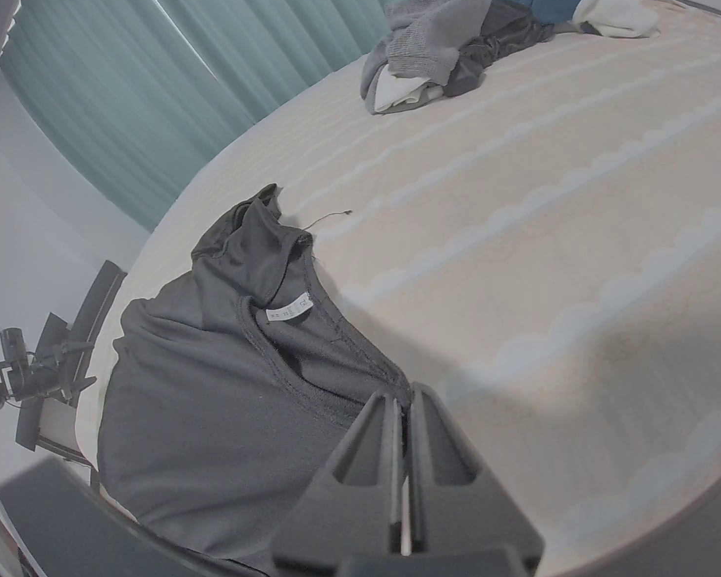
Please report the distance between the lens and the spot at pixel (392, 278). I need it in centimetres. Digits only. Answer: 16.4
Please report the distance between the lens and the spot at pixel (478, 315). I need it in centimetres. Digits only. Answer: 12.2
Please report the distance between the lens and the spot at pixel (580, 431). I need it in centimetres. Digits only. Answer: 7.2
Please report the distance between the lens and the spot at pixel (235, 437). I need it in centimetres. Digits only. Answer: 15.0
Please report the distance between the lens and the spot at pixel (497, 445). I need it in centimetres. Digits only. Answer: 9.0
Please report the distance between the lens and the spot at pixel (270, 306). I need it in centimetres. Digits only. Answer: 19.9
